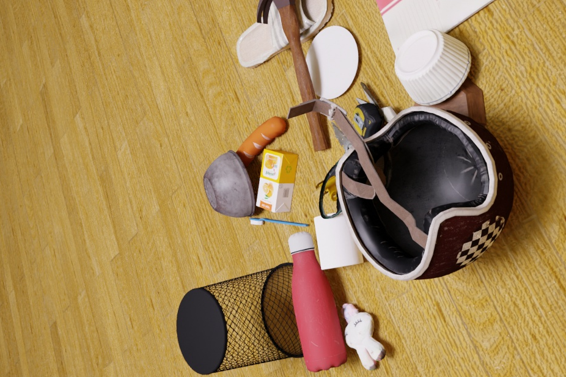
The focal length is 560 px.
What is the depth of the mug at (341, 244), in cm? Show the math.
Opposite edges: (339, 213), (348, 266)
Real size ≈ 9.4 cm
Size in the image = √((348 − 339)² + (266 − 213)²) = 54 px
Depth = focal length × real size ÷ size in the image = 560 × 9.4 ÷ 54 = 97.5 cm
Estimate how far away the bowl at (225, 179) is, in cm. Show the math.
Opposite edges: (230, 150), (231, 217)
Real size ≈ 13.7 cm
Size in the image = √((231 − 230)² + (217 − 150)²) = 67 px
Depth = focal length × real size ÷ size in the image = 560 × 13.7 ÷ 67 = 114.5 cm
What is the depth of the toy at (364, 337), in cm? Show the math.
Opposite edges: (348, 303), (374, 369)
Real size ≈ 12.2 cm
Size in the image = √((374 − 348)² + (369 − 303)²) = 71 px
Depth = focal length × real size ÷ size in the image = 560 × 12.2 ÷ 71 = 96.2 cm
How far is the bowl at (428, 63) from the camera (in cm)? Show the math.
Opposite edges: (394, 65), (471, 65)
Real size ≈ 11.6 cm
Size in the image = 471 − 394 = 77 px
Depth = focal length × real size ÷ size in the image = 560 × 11.6 ÷ 77 = 84.4 cm
